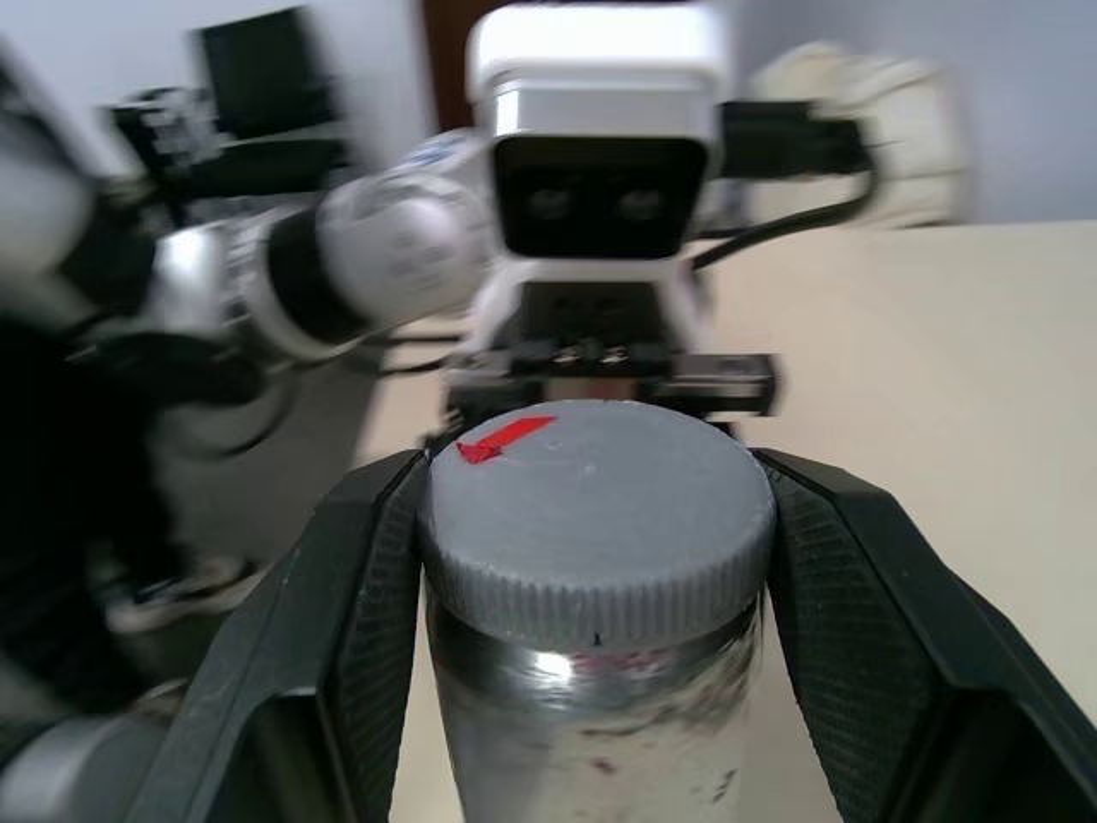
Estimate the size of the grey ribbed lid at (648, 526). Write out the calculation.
True span ~ 4.3 cm
Edge pixels: (424, 526), (772, 526)
Span in the image = 772 - 424 = 348 px
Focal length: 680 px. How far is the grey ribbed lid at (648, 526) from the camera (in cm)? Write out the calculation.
Distance = focal length * true span / span in the image = 680 * 4.3 / 348 = 8.4 cm
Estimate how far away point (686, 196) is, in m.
0.136
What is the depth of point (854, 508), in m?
0.074
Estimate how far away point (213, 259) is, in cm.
27.9
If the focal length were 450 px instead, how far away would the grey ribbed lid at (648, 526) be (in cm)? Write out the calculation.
Distance = focal length * true span / span in the image = 450 * 4.3 / 348 = 5.6 cm
